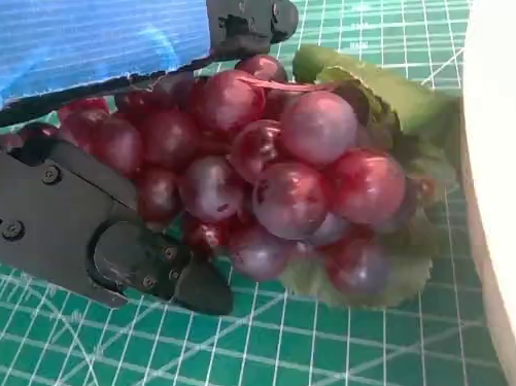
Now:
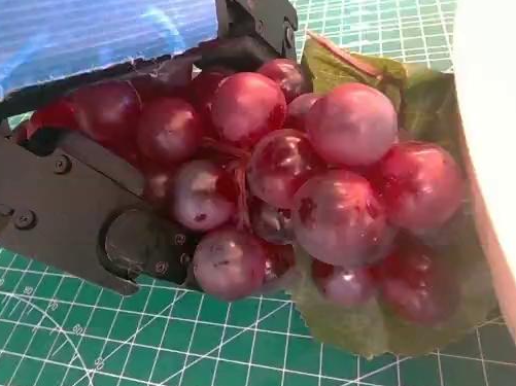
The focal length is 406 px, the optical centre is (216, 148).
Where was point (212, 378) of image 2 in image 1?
[208, 368]
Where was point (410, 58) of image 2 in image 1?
[411, 45]
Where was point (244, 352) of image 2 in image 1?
[239, 345]
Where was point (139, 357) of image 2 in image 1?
[137, 346]
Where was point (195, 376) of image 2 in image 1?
[192, 365]
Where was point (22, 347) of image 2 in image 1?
[22, 331]
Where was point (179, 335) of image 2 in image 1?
[177, 324]
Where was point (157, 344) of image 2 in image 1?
[155, 332]
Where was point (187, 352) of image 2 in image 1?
[185, 341]
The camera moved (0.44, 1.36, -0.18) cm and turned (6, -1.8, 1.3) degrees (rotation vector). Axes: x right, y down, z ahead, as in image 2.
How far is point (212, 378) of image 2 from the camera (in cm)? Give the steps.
Same point in image 1: (208, 368)
Lens distortion: small
Corrected for the turn = (208, 368) rotated by (-6, 1.8, -1.3) degrees = (226, 427)
Parallax in y = 427 − 378 = 49 px
Pixels from centre = 427 − 148 = 279 px
Depth = (focal length × move down − pixels from centre × move ahead) ÷ parallax = (406 × 1.36 − 279 × (-0.18)) ÷ 49 = (552.16 − (-50.22)) ÷ 49 = 602.38 ÷ 49 = 12.3 cm
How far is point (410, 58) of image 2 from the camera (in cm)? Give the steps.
Same point in image 1: (411, 45)
Lens distortion: small
Corrected for the turn = (411, 45) rotated by (-6, 1.8, -1.3) degrees = (421, 84)
Parallax in y = 84 − 58 = 26 px
Pixels from centre = 84 − 148 = -64 px
Depth = (focal length × move down − pixels from centre × move ahead) ÷ parallax = (406 × 1.36 − (-64) × (-0.18)) ÷ 26 = (552.16 − 11.52) ÷ 26 = 540.64 ÷ 26 = 20.8 cm
